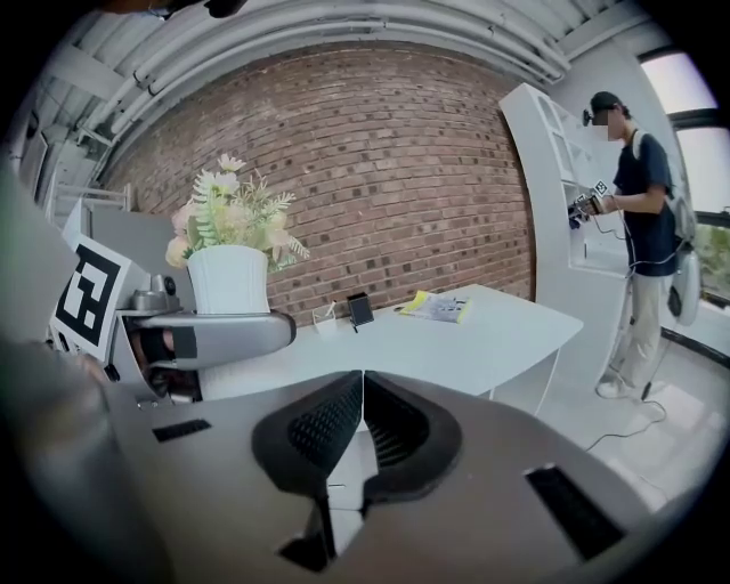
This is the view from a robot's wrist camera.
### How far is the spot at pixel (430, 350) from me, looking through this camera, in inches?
18.0 inches

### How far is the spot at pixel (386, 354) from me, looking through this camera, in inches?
19.6 inches

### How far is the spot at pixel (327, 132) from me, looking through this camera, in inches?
25.8 inches

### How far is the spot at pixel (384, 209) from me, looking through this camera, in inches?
30.4 inches

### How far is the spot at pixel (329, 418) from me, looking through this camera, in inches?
2.9 inches

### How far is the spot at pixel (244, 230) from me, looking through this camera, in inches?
5.2 inches

